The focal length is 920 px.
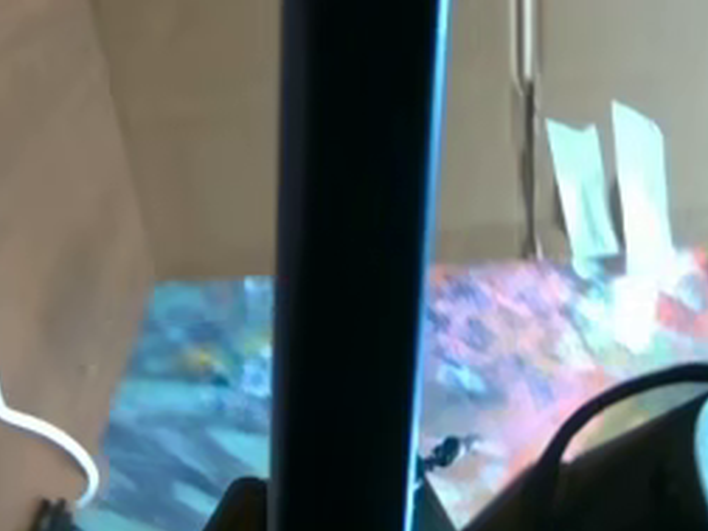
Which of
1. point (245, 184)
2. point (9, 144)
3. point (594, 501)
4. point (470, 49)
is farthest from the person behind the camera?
point (245, 184)

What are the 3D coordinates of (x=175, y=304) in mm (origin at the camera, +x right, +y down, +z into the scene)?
(-221, 48, 1120)

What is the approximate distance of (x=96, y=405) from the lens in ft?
2.772

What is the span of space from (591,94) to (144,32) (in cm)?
46.5

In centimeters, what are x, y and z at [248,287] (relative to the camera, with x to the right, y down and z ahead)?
(-13.0, 2.6, 111.6)

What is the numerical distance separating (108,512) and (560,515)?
1.124 meters

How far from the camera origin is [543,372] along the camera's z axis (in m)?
1.153

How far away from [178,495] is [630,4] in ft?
2.856

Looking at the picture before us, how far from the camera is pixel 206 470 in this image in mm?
1269

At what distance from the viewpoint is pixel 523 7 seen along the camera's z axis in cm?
90.2

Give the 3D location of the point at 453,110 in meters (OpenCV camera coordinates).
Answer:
(0.104, -0.164, 0.964)

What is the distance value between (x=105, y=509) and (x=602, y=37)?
90.9cm

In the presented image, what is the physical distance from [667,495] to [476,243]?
811 mm

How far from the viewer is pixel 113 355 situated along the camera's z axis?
35.38 inches

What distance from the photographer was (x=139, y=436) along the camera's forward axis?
122.9 centimetres

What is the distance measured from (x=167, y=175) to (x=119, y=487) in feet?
1.655

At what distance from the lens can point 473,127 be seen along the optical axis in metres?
0.975

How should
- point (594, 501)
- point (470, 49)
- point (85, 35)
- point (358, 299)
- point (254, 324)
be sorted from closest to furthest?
point (358, 299) < point (594, 501) < point (85, 35) < point (470, 49) < point (254, 324)

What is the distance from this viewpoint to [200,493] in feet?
4.239

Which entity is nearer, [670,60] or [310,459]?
[310,459]

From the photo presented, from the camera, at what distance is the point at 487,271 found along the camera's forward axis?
3.526ft

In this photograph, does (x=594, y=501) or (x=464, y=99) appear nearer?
(x=594, y=501)

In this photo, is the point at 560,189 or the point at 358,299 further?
the point at 560,189
